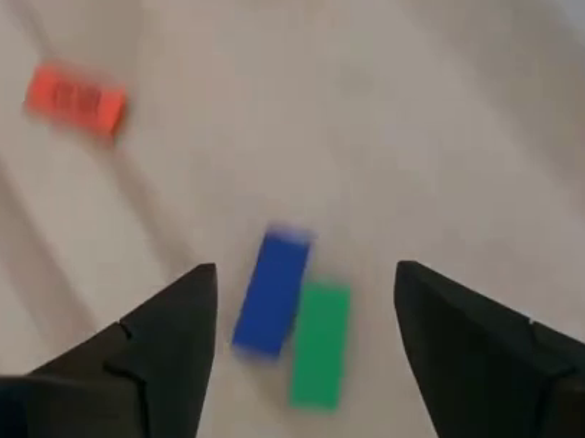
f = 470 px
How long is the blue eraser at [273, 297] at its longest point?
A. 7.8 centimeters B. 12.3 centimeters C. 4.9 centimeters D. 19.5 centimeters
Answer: C.
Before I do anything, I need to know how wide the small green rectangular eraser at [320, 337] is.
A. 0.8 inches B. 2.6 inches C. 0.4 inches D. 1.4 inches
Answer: A.
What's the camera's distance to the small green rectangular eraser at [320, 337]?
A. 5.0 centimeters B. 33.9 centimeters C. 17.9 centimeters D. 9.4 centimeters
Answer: C.
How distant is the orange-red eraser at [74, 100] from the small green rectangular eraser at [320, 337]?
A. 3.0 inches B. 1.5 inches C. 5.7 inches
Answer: C.
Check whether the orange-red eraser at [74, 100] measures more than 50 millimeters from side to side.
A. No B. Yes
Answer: A.
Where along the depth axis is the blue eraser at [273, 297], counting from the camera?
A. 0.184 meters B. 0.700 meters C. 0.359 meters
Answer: A.
